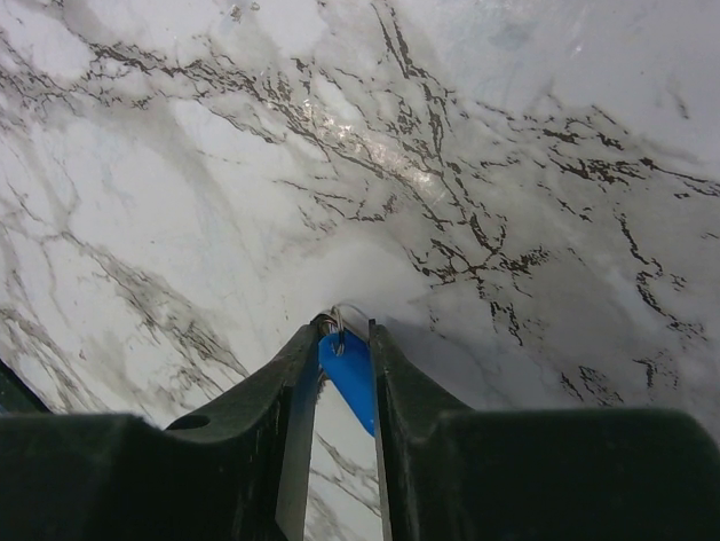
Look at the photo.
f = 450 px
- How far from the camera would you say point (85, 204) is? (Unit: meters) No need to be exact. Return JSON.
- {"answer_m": 0.22}
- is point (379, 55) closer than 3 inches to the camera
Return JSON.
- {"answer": false}
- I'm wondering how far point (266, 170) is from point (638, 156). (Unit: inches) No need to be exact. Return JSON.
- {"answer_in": 4}
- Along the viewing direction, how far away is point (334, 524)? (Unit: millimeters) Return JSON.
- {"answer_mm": 209}
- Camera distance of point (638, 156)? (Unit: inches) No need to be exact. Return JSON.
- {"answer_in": 4}
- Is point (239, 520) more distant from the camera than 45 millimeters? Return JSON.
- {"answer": true}
